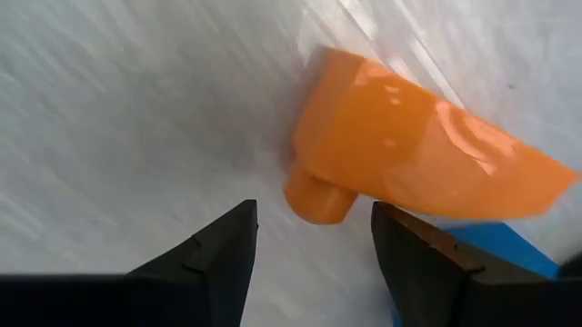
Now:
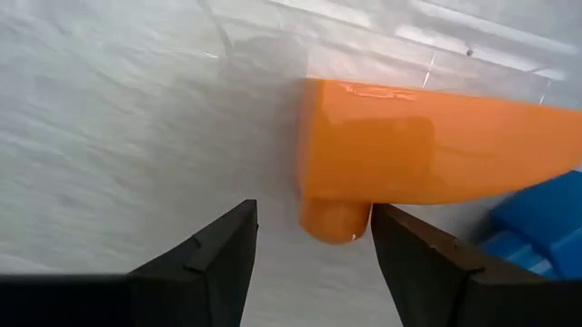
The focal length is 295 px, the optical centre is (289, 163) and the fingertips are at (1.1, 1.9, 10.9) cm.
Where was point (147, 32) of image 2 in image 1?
out of view
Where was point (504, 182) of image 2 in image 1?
[488, 208]
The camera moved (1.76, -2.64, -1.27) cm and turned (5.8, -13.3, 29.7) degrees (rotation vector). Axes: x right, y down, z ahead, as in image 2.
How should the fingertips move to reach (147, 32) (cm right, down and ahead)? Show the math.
In image 1: out of view, so can't triangulate
Depth by eye ≈ 10.8 cm
Right of the camera = (x - centre x) * depth / focal length = (147 - 289) * 10.8 / 295 = -5.2 cm
Down from the camera = (y - centre y) * depth / focal length = (32 - 163) * 10.8 / 295 = -4.8 cm
From the fingertips = (right, down, depth) - fingertips = (-5.2, -4.8, 10.8) - (1.1, 1.9, 10.9) = (-6.3, -6.7, -0.1) cm
If I closed now, would that point be between the fingertips? no
